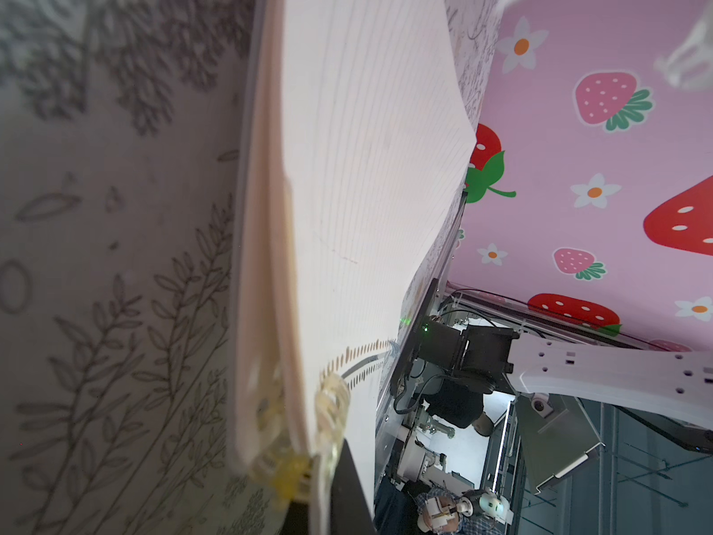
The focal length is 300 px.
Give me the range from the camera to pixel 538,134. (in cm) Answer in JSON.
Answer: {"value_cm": 50.5}
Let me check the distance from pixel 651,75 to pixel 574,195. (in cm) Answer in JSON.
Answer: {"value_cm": 17.0}
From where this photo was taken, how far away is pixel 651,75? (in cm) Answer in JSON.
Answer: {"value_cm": 41.2}
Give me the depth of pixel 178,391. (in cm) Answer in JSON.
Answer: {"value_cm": 7.4}
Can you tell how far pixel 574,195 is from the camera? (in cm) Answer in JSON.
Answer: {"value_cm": 54.0}
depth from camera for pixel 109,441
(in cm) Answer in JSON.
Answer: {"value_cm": 5.9}
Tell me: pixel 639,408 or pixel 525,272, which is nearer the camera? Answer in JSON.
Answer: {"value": "pixel 639,408"}
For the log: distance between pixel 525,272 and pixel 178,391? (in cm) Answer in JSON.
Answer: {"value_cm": 73.6}
